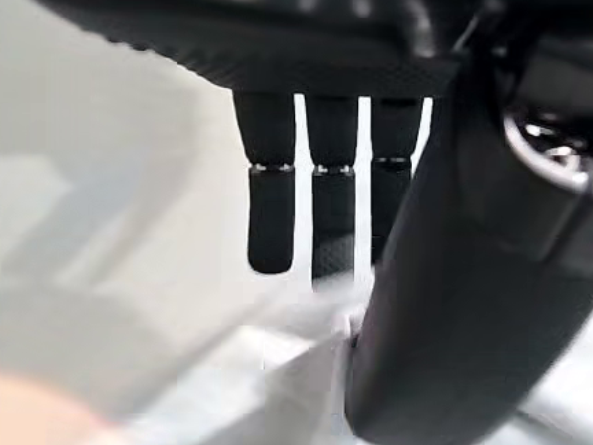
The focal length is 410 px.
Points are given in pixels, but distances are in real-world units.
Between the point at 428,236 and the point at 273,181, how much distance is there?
10.0cm

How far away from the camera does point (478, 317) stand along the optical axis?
5.7 cm

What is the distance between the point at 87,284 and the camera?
0.864ft

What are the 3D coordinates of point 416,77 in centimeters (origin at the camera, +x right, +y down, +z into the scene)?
(2.0, -2.4, 6.8)

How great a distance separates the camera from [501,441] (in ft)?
0.273

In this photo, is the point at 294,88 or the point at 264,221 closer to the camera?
the point at 294,88

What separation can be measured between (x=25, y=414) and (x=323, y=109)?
244mm

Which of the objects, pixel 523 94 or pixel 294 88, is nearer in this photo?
pixel 523 94

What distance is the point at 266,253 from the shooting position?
15.4 centimetres

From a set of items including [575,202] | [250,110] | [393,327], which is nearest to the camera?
[575,202]

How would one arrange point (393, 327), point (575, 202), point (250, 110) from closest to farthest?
1. point (575, 202)
2. point (393, 327)
3. point (250, 110)

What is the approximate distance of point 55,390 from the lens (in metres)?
0.281

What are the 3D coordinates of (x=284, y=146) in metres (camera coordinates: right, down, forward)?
(-0.003, -0.026, 0.146)

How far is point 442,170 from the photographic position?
5.3cm

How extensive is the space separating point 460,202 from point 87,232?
23.6 cm

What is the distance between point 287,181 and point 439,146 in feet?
0.334

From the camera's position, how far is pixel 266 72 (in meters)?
0.073

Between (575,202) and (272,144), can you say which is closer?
(575,202)

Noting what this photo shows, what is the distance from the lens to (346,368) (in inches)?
4.19

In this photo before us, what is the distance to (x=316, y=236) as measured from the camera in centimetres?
15.7

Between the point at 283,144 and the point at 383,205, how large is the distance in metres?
0.042

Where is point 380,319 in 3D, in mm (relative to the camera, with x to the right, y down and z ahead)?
(15, 18, 74)
